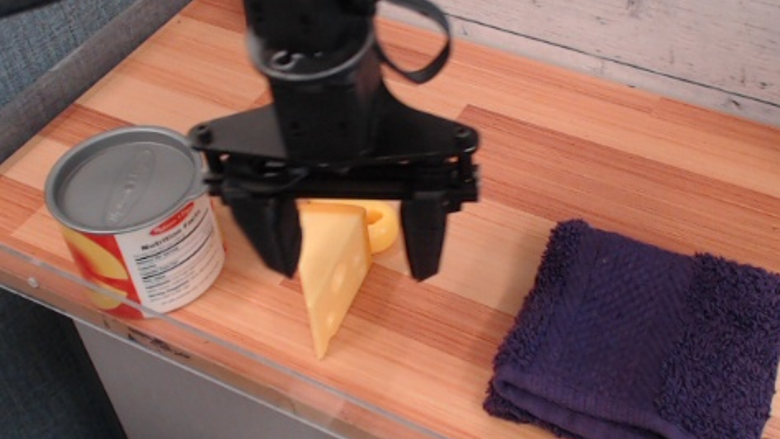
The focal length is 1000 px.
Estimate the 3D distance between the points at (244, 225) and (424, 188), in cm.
7.1
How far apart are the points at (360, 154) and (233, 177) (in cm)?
5.2
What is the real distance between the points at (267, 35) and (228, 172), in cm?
7.0
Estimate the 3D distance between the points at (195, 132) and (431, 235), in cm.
9.2
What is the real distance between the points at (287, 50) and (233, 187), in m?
0.068
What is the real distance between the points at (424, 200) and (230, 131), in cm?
7.4
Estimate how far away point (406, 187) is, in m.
0.357
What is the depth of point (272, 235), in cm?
37.5
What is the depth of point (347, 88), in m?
0.320
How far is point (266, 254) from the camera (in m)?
0.385
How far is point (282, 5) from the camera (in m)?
0.298
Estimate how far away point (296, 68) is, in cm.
30.7
